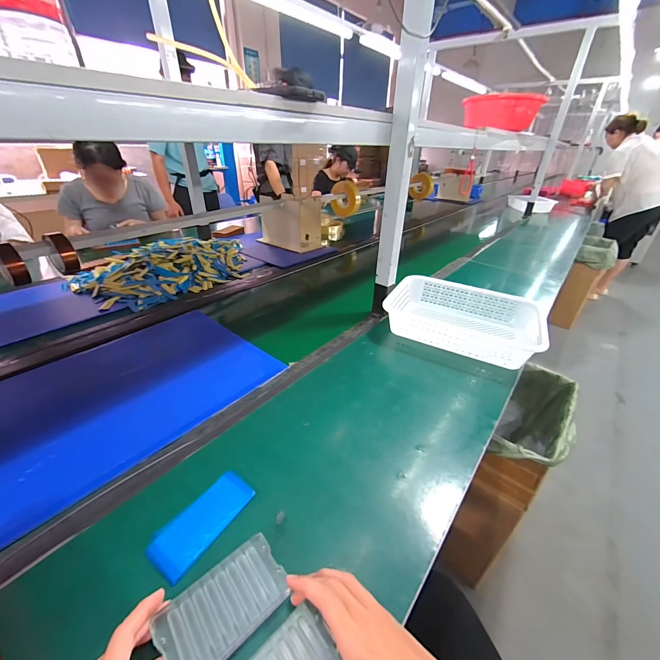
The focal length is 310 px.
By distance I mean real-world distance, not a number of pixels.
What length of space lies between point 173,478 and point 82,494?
114 millimetres

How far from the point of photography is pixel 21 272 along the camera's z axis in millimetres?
681

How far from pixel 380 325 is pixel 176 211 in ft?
6.28

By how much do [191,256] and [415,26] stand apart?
885 millimetres

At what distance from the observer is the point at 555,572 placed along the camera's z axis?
1.07 meters

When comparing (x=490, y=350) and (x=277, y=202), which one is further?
(x=277, y=202)

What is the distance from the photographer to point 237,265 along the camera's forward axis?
116.1 cm

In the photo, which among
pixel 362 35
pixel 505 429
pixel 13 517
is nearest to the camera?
pixel 13 517

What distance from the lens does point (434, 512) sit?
41.1 cm

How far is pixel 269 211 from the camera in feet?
4.47

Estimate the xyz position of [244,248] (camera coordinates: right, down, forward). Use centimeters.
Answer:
(-37.9, -36.2, 135.8)

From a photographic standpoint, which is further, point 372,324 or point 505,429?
point 505,429

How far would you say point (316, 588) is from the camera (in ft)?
0.98

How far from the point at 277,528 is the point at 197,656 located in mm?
132

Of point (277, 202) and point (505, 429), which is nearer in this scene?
point (505, 429)

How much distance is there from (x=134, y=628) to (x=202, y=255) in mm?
1050

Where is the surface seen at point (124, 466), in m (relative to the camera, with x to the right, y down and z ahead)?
(-0.304, 0.202, 0.453)

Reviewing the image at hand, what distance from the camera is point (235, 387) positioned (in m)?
0.61

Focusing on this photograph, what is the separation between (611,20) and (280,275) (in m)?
2.00

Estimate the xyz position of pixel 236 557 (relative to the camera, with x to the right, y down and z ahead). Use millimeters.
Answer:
(-104, 254, 340)

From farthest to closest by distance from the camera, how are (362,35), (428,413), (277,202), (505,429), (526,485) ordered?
(362,35)
(277,202)
(505,429)
(526,485)
(428,413)

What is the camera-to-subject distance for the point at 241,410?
550 millimetres

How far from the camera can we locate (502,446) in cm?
68.3
